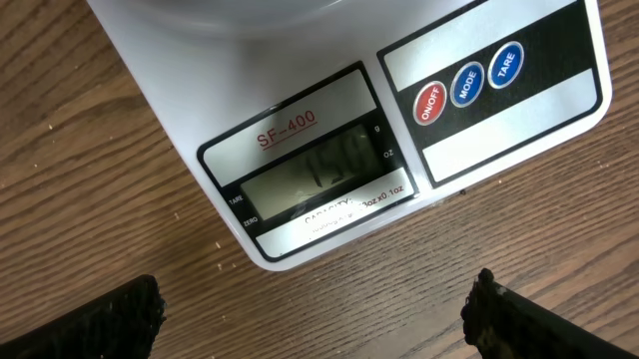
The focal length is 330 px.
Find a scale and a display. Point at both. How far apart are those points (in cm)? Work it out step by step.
Scale: at (344, 108), depth: about 11.5 cm
Display: at (340, 161), depth: about 12.2 cm
Gap in the image plane: about 1.8 cm
Depth gap = 12.2 - 11.5 = 0.7 cm
Distance = sqrt(gap in the image plane^2 + depth gap^2) = sqrt(1.8^2 + 0.7^2) = 1.9 cm
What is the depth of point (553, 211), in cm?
14.3
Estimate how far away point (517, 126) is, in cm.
11.9
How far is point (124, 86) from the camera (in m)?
0.135
